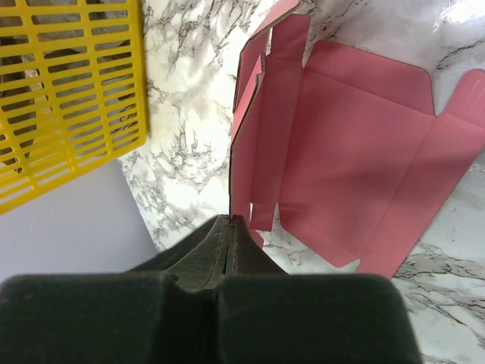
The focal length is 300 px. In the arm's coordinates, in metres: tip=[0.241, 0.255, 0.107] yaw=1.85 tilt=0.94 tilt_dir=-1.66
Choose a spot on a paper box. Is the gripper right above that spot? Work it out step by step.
Paper box: at (341, 142)
Spot straight below the gripper: (339, 168)
Gap right in the picture ~ -0.002 m
Gap up in the picture ~ 0.017 m
Picture right, in the arm's axes = (cos(yaw), sin(yaw)) = (cos(1.85), sin(1.85)) = (-0.276, 0.961)
Picture up, in the arm's axes = (-sin(yaw), cos(yaw)) = (-0.961, -0.276)
Move = gap right * picture right + gap up * picture up = -0.002 * (-0.276, 0.961) + 0.017 * (-0.961, -0.276) = (-0.016, -0.007) m
Goal = tip + move = (0.241, 0.255) + (-0.016, -0.007) = (0.225, 0.248) m
Length of the move = sqrt((-0.016)**2 + (-0.007)**2) = 0.017 m
Lined up (within 0.02 m)? 0.017 < 0.02, so yes
